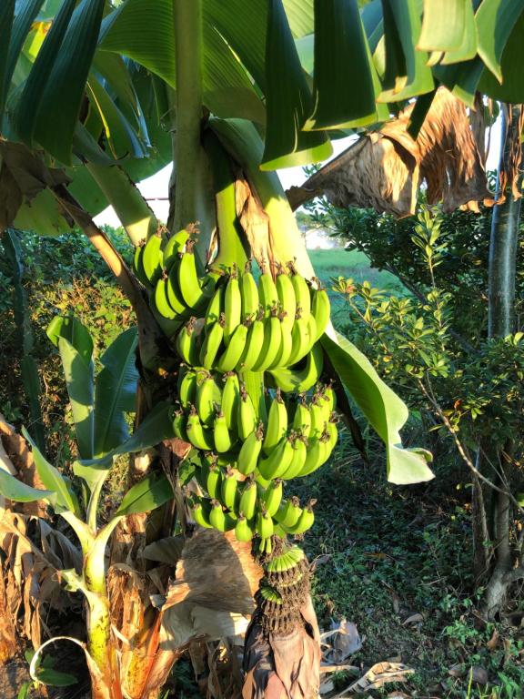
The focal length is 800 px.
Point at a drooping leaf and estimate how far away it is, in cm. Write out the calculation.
Pixel: (378, 410)
Edges: (337, 333), (420, 481)
Apparent span = √((420 − 337)² + (481 − 333)²) = 170 px
True span ≈ 40.0 cm
Distance = focal length × true span / apparent span = 800 × 40.0 / 170 = 188.2 cm
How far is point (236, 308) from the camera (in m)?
1.79
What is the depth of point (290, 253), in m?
1.92
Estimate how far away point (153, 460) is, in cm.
233.0
